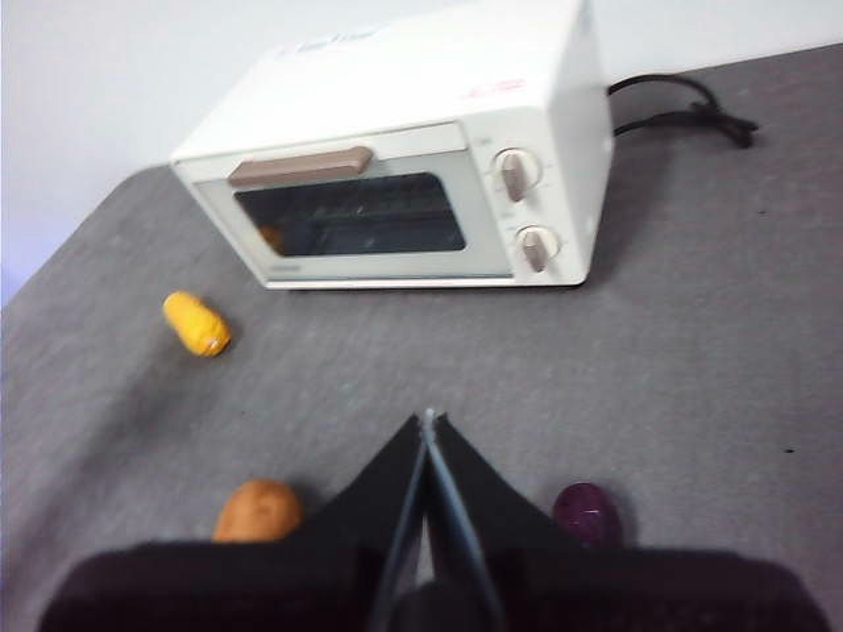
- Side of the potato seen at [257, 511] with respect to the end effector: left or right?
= left
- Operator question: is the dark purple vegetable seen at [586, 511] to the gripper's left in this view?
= No.
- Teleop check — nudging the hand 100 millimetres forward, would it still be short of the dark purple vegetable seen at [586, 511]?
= Yes.
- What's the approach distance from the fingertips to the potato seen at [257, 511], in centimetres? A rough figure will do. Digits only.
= 24
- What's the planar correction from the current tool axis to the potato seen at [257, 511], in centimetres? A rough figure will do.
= left 13, down 22
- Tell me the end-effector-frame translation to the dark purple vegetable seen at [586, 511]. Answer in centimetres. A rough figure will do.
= right 10, down 18, forward 18
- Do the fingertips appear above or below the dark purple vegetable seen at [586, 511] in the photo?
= Above.
